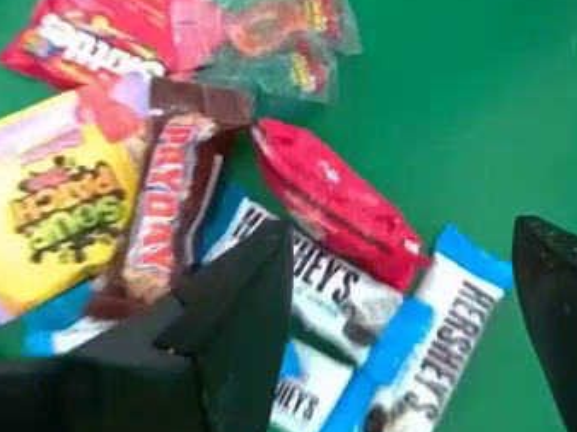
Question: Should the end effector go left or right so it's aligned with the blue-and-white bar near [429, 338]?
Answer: Should be right.

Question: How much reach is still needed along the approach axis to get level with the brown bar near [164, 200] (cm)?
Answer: About 8.3 cm.

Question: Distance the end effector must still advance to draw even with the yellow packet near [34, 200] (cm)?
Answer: Approx. 9.1 cm.

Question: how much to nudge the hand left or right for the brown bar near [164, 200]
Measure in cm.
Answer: Something like 7.5 cm left.

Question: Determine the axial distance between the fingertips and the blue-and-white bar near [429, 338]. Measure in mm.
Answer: 72 mm more.

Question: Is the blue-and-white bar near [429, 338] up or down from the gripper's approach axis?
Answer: Move the gripper down.

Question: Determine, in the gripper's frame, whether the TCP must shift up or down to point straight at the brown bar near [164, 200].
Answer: Go down.

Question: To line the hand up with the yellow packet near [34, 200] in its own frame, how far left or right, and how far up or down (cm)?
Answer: It's 12.7 cm left and 3.1 cm down.

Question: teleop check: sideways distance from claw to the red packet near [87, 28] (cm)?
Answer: Looks like 12.0 cm left.

